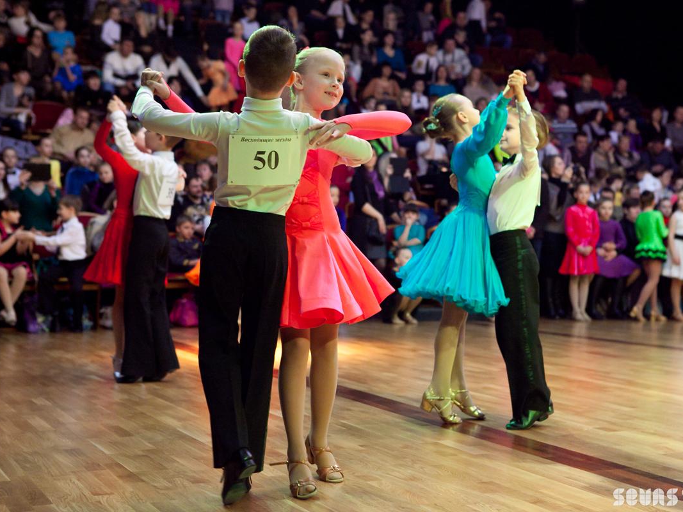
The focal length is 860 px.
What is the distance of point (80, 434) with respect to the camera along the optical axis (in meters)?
3.57

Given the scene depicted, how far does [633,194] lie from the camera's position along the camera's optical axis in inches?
406

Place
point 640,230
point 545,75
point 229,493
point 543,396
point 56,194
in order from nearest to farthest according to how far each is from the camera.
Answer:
point 229,493 → point 543,396 → point 56,194 → point 640,230 → point 545,75

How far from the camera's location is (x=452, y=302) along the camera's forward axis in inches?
153

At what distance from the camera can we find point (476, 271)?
12.5ft

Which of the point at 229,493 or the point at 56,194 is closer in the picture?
the point at 229,493

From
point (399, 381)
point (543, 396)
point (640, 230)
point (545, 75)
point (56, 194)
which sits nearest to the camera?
point (543, 396)

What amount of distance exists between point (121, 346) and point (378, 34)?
8825 millimetres

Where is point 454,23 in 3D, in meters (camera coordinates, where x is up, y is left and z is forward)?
(3.59, -1.74, 13.32)

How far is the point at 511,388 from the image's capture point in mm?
3873

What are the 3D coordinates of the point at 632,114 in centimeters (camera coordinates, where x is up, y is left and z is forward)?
(216, -446, 1322)

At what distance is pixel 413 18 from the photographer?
1335 centimetres

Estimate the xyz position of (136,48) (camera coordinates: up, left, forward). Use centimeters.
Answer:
(248, 245, 1031)

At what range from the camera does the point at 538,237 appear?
9317 millimetres

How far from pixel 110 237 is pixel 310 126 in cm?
265

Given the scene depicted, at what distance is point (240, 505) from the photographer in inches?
104

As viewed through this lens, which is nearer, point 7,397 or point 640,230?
point 7,397

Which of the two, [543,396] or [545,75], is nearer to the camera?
[543,396]

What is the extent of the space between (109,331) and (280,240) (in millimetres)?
5371

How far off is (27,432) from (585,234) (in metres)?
6.98

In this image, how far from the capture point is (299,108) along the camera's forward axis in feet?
9.66

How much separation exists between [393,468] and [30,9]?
10267mm

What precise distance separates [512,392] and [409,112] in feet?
25.1
